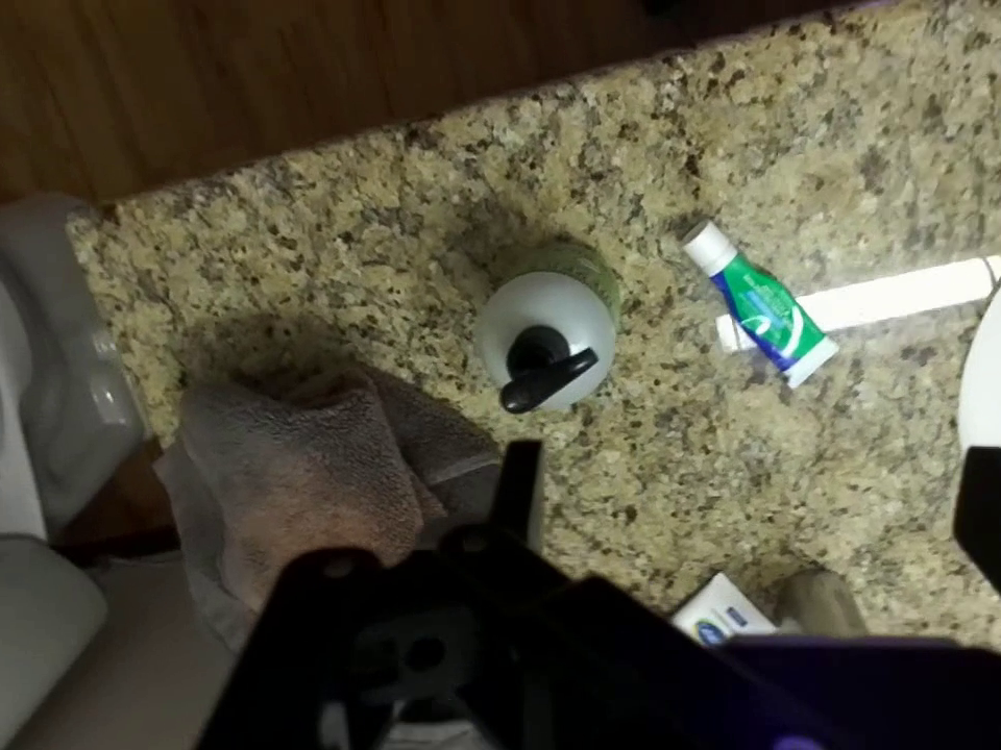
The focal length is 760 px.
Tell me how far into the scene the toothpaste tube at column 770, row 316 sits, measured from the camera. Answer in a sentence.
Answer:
In camera coordinates, the toothpaste tube at column 770, row 316 has a depth of 46 centimetres.
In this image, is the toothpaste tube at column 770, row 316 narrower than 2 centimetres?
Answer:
No
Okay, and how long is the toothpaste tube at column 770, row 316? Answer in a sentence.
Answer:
The actual length of the toothpaste tube at column 770, row 316 is close to 12 centimetres.
